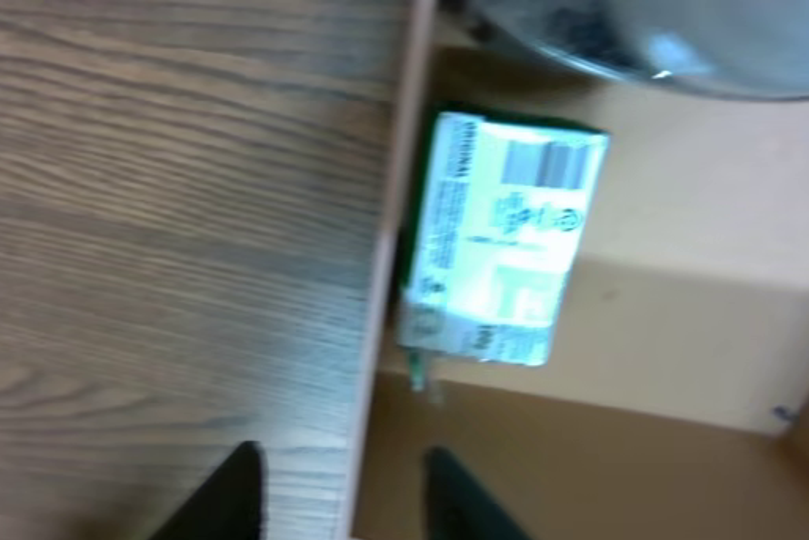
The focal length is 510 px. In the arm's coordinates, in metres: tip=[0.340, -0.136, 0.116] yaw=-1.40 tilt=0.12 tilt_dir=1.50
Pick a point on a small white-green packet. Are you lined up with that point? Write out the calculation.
Small white-green packet: at (506, 188)
Going straight down, the gripper lands at: (383, 244)
Error right in the picture ≈ 0.039 m
Error up in the picture ≈ 0.033 m
Picture right, in the arm's axes = (cos(yaw), sin(yaw)) = (cos(-1.40), sin(-1.40)) = (0.170, -0.985)
Picture up, in the arm's axes = (-sin(yaw), cos(yaw)) = (0.985, 0.170)
Move = error right × picture right + error up × picture up = 0.039 × (0.170, -0.985) + 0.033 × (0.985, 0.170) = (0.039, -0.033) m
New position = tip + move = (0.340, -0.136) + (0.039, -0.033) = (0.379, -0.169) m
Distance to move = √(0.039² + (-0.033)²) = 0.051 m
Lined up (within 0.02 m)? 0.051 ≥ 0.02, so no
